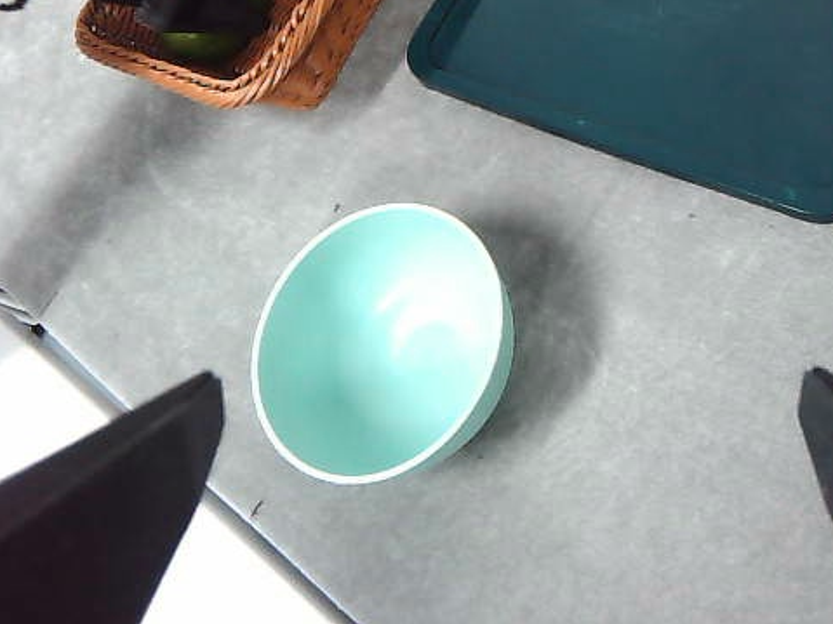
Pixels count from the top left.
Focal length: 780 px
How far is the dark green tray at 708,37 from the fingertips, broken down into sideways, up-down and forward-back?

9.7 centimeters right / 1.0 centimeters up / 28.7 centimeters forward

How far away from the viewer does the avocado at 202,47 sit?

48.7 centimeters

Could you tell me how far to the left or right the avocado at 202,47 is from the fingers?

19.1 centimeters left

